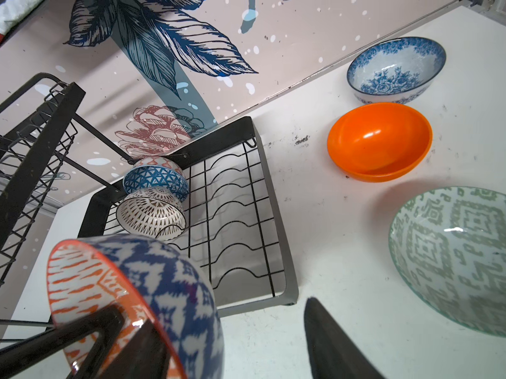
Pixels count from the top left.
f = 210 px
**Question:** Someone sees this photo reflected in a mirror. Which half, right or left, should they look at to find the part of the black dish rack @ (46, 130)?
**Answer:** right

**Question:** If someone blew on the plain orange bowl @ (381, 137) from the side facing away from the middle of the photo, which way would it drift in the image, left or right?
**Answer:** left

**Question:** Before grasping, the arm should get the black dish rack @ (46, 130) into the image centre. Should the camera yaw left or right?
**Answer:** left

